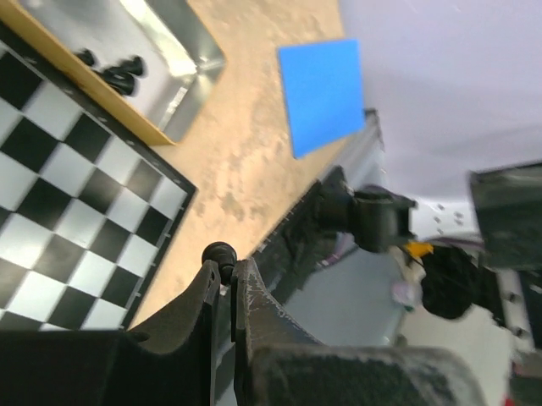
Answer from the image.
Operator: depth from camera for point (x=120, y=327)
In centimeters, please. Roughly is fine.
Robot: 32 cm
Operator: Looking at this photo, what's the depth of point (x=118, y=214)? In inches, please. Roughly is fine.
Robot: 12 in
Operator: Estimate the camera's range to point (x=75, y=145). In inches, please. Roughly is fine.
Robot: 11 in
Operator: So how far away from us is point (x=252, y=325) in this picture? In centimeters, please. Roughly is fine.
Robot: 8 cm
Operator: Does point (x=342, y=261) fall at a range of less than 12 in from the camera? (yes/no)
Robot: no
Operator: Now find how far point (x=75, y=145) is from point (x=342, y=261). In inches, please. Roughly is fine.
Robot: 21 in
